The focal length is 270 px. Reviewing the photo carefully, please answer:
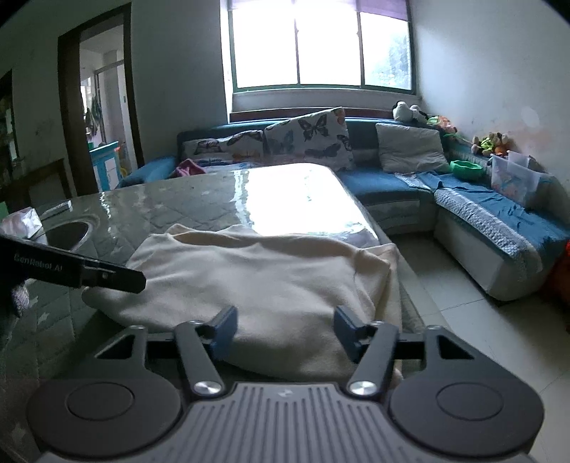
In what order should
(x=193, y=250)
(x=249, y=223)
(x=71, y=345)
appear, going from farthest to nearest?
(x=249, y=223) > (x=193, y=250) > (x=71, y=345)

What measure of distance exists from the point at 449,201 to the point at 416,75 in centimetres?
217.3

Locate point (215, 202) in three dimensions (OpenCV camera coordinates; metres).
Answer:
(-0.130, -0.083, 0.474)

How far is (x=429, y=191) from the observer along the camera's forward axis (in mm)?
1462

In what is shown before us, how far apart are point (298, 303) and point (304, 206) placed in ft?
0.82

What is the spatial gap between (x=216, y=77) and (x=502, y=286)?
7.843 ft

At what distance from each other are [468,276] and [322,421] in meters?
1.61

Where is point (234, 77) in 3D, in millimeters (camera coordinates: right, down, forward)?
(-543, -1816, 2369)

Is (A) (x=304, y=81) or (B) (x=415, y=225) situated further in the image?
(A) (x=304, y=81)

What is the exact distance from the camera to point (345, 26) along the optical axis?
213.2cm

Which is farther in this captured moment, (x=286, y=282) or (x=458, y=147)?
(x=458, y=147)

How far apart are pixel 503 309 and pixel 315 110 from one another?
227.6 centimetres

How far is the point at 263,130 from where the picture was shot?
1.82 metres

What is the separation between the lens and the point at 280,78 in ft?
8.00

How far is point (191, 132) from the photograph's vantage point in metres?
1.87

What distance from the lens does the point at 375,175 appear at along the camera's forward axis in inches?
68.34

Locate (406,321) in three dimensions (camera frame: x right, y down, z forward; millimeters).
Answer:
(102, 63, 201)

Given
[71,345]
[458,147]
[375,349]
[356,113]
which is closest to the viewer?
[375,349]

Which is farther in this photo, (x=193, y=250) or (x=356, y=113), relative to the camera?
(x=356, y=113)

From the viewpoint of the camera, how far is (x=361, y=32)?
2169mm

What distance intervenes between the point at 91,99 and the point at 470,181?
15.797 ft

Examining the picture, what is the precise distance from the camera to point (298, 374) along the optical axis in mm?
158

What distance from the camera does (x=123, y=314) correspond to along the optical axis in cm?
19.4
